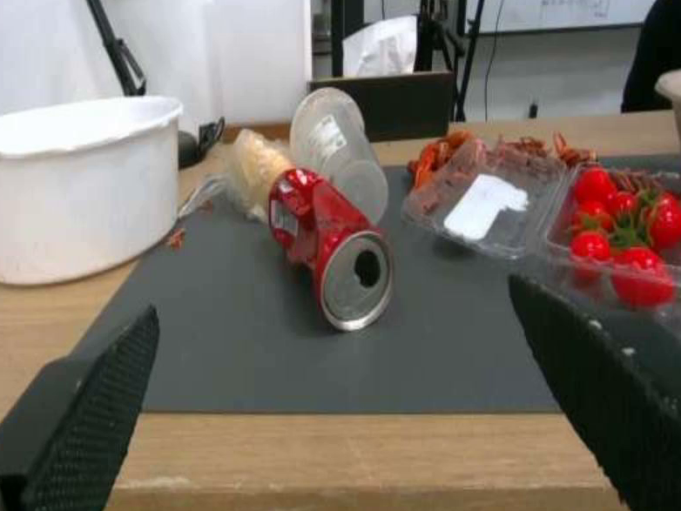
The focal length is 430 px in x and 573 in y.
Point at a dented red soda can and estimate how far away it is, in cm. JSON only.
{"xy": [320, 229], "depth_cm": 27.2}
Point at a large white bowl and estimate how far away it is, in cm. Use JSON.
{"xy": [59, 191], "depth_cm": 32.9}
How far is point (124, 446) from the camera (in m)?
0.098
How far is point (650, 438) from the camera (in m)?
0.072
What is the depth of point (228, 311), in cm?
31.0
